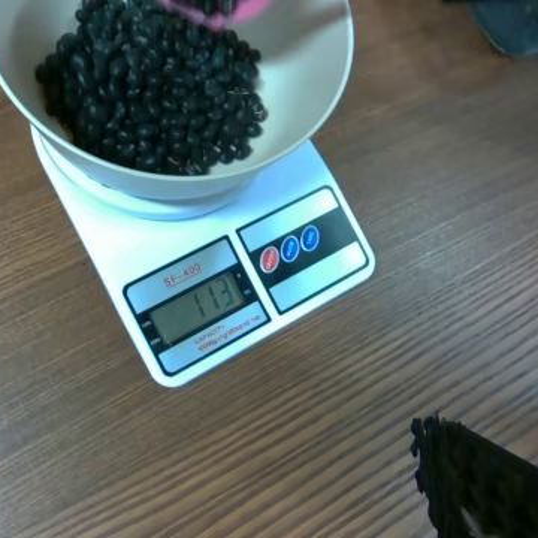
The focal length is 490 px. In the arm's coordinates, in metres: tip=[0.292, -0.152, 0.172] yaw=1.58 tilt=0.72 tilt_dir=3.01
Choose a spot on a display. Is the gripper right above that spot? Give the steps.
Display: at (214, 298)
Where the gripper would land: (163, 412)
Gap right in the picture: about 0.026 m
Gap up in the picture: about 0.063 m
Picture right, in the arm's axes = (cos(yaw), sin(yaw)) = (cos(1.58), sin(1.58)) = (-0.009, 1.000)
Picture up, in the arm's axes = (-sin(yaw), cos(yaw)) = (-1.000, -0.009)
Move = gap right * picture right + gap up * picture up = 0.026 * (-0.009, 1.000) + 0.063 * (-1.000, -0.009) = (-0.063, 0.025) m
Target = tip + move = (0.292, -0.152) + (-0.063, 0.025) = (0.229, -0.127) m
Distance to move = sqrt((-0.063)^2 + 0.025^2) = 0.068 m
Lined up (within 0.02 m)? 0.068 >= 0.02, so no
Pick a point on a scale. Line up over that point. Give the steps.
Scale: at (221, 263)
Where the gripper would land: (163, 412)
Gap right in the picture: about 0.030 m
Gap up in the picture: about 0.082 m
Picture right, in the arm's axes = (cos(yaw), sin(yaw)) = (cos(1.58), sin(1.58)) = (-0.009, 1.000)
Picture up, in the arm's axes = (-sin(yaw), cos(yaw)) = (-1.000, -0.009)
Move = gap right * picture right + gap up * picture up = 0.030 * (-0.009, 1.000) + 0.082 * (-1.000, -0.009) = (-0.082, 0.029) m
Target = tip + move = (0.292, -0.152) + (-0.082, 0.029) = (0.210, -0.123) m
Distance to move = sqrt((-0.082)^2 + 0.029^2) = 0.087 m
Lined up already (within 0.02 m)? 0.087 >= 0.02, so no
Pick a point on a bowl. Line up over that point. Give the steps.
Bowl: at (301, 32)
Where the gripper would land: (163, 412)
Gap right in the picture: about 0.065 m
Gap up in the picture: about 0.199 m
Picture right, in the arm's axes = (cos(yaw), sin(yaw)) = (cos(1.58), sin(1.58)) = (-0.009, 1.000)
Picture up, in the arm's axes = (-sin(yaw), cos(yaw)) = (-1.000, -0.009)
Move = gap right * picture right + gap up * picture up = 0.065 * (-0.009, 1.000) + 0.199 * (-1.000, -0.009) = (-0.200, 0.063) m
Target = tip + move = (0.292, -0.152) + (-0.200, 0.063) = (0.092, -0.089) m
Distance to move = sqrt((-0.200)^2 + 0.063^2) = 0.210 m
Lined up already (within 0.02 m)? 0.210 >= 0.02, so no
